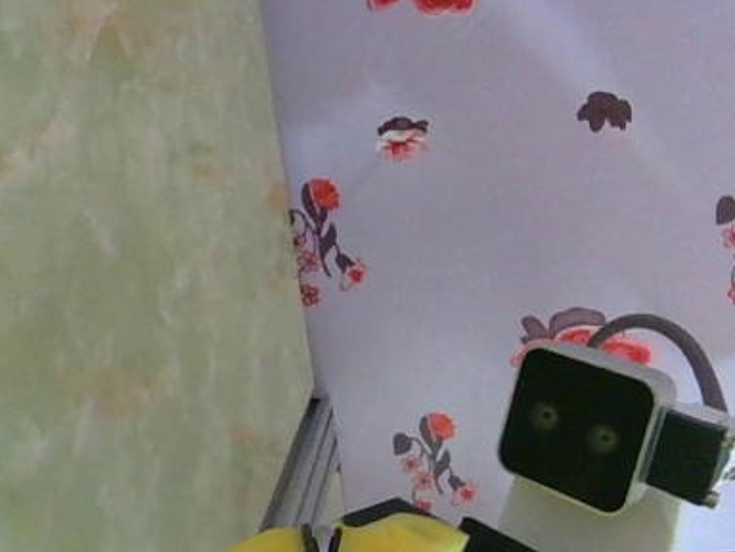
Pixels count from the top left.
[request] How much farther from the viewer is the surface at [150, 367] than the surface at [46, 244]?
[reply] ~7.4 centimeters.
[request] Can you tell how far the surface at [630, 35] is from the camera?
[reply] ~61.1 centimeters.
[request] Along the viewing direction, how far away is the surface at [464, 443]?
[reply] ~72.8 centimeters.
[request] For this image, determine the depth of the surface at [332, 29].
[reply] ~62.4 centimeters.
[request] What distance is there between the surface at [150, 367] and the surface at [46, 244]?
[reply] ~9.0 centimeters.
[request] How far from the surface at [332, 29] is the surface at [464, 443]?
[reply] ~39.8 centimeters.
